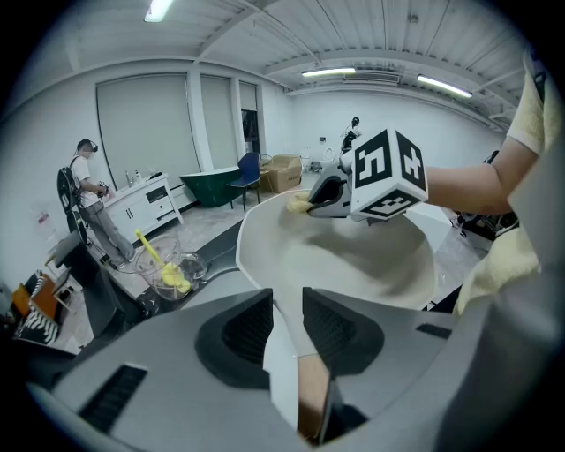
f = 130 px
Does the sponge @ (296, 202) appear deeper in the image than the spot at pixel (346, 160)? Yes.
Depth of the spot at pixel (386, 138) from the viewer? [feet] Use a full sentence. From the lens, the spot at pixel (386, 138) is about 0.3 ft away.
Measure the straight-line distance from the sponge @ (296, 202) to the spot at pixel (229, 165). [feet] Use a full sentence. The distance separating the sponge @ (296, 202) and the spot at pixel (229, 165) is roughly 10.9 ft.
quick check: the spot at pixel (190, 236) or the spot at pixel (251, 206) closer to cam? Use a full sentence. Between the spot at pixel (190, 236) and the spot at pixel (251, 206), the one that comes first in depth is the spot at pixel (190, 236).
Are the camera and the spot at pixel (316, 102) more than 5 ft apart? Yes.
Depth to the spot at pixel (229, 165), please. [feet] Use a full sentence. From where the picture was taken, the spot at pixel (229, 165) is about 9.7 ft away.
